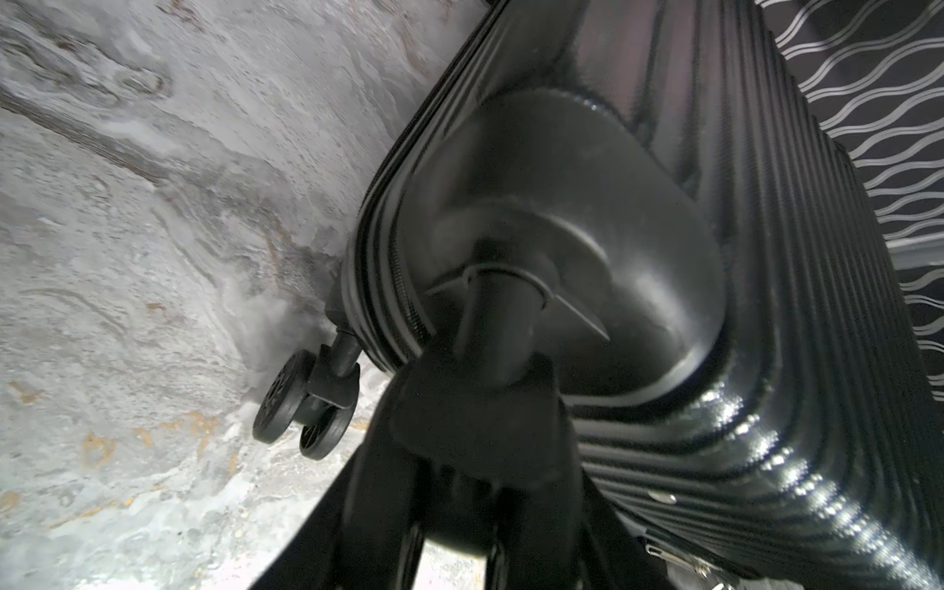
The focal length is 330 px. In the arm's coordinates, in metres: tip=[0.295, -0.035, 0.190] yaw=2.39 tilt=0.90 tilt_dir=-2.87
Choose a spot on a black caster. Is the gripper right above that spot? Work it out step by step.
Black caster: at (312, 392)
Spot straight below the gripper: (467, 470)
Gap right in the picture: about -0.022 m
Gap up in the picture: about 0.018 m
Picture right, in the arm's axes = (cos(yaw), sin(yaw)) = (cos(2.39), sin(2.39)) = (-0.731, 0.683)
Picture up, in the arm's axes = (-sin(yaw), cos(yaw)) = (-0.683, -0.731)
Move = gap right * picture right + gap up * picture up = -0.022 * (-0.731, 0.683) + 0.018 * (-0.683, -0.731) = (0.004, -0.028) m
Target = tip + move = (0.295, -0.035) + (0.004, -0.028) = (0.299, -0.063) m
Distance to move = sqrt(0.004^2 + (-0.028)^2) = 0.028 m
Lined up (within 0.02 m)? 0.028 >= 0.02, so no
